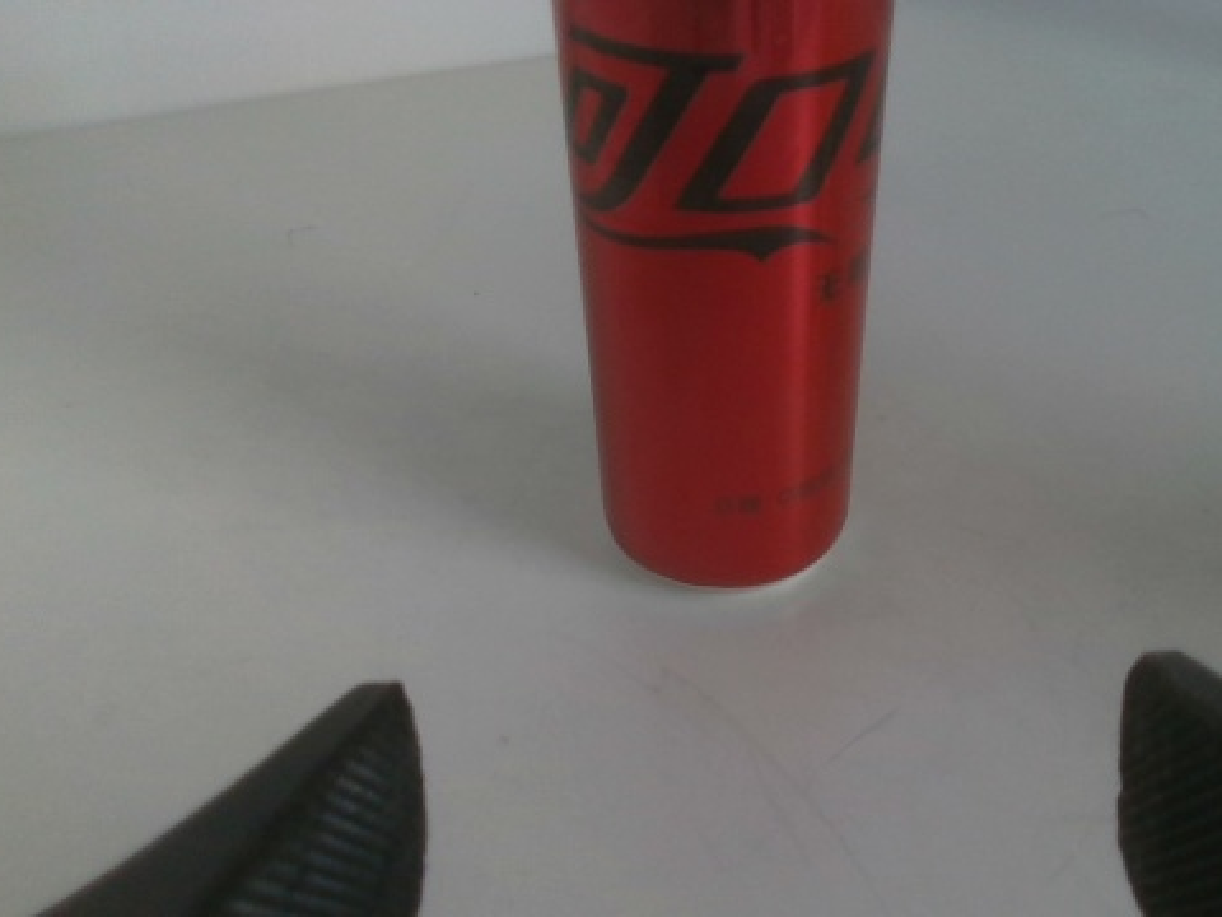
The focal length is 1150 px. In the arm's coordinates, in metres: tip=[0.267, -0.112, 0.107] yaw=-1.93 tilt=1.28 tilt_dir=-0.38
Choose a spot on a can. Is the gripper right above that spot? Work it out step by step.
Can: at (726, 284)
Spot straight below the gripper: below the picture
Error right in the picture: about -0.005 m
Error up in the picture: about 0.093 m
Picture right, in the arm's axes = (cos(yaw), sin(yaw)) = (cos(-1.93), sin(-1.93)) = (-0.352, -0.936)
Picture up, in the arm's axes = (-sin(yaw), cos(yaw)) = (0.936, -0.352)
Move = error right * picture right + error up * picture up = -0.005 * (-0.352, -0.936) + 0.093 * (0.936, -0.352) = (0.089, -0.028) m
New position = tip + move = (0.267, -0.112) + (0.089, -0.028) = (0.356, -0.140) m
Distance to move = sqrt(0.089^2 + (-0.028)^2) = 0.093 m
Lined up (within 0.02 m)? 0.093 >= 0.02, so no
